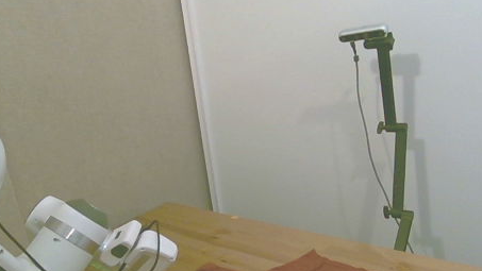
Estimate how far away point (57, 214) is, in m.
0.67
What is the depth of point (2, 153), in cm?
53.6
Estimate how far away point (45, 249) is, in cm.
64.2
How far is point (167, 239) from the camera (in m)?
0.78
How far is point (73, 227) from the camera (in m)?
0.66
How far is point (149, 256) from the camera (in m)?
0.77
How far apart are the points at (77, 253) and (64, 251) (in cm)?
2.0
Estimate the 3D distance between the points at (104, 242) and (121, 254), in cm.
4.0
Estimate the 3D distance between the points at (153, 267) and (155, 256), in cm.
2.7
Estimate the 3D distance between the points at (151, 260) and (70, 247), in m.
0.17
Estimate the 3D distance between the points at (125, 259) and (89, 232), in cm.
12.0
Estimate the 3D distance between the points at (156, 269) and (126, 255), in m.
0.06
